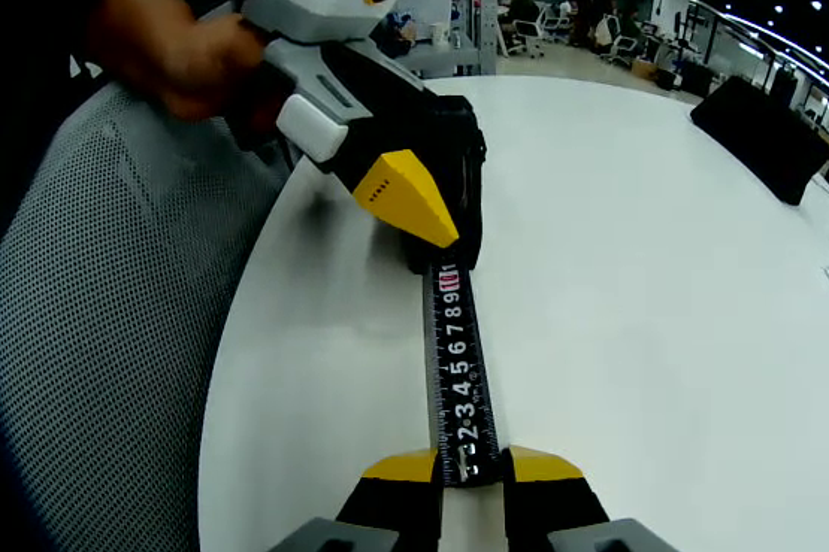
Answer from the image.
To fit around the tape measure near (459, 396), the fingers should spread 0.025 m.
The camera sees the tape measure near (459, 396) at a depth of 0.127 m.
